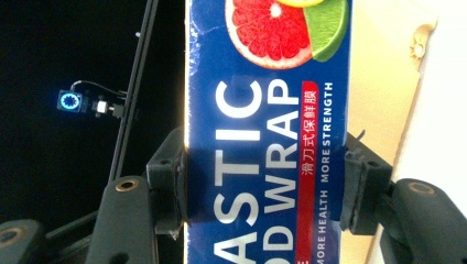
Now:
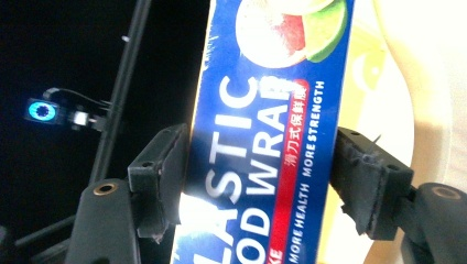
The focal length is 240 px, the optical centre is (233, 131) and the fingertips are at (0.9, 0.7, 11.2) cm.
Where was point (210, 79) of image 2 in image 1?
[202, 87]
